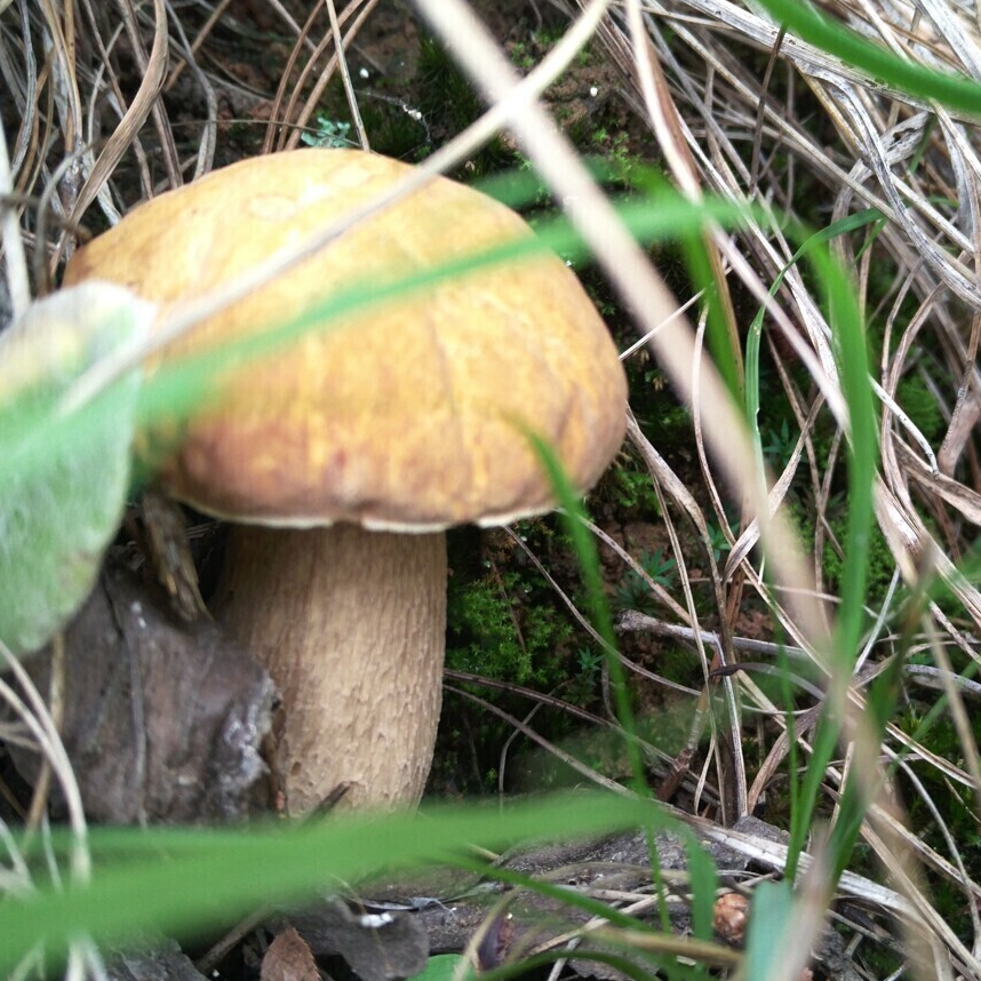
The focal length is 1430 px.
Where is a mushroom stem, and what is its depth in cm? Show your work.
Pixel: (345, 654)
Endpoints: (312, 529), (382, 804)
Apparent size = sqrt((382 - 312)^2 + (804 - 529)^2) = 284 px
Actual size ≈ 4.3 cm
Depth = focal length * actual size / apparent size = 1430 * 4.3 / 284 = 21.7 cm
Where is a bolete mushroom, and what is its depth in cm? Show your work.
Pixel: (364, 435)
Endpoints: (353, 154), (375, 802)
Apparent size = sqrt((375 - 353)^2 + (802 - 154)^2) = 648 px
Actual size ≈ 8.3 cm
Depth = focal length * actual size / apparent size = 1430 * 8.3 / 648 = 18.3 cm
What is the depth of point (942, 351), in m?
0.308
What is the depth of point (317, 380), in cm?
17.2
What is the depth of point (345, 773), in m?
0.222
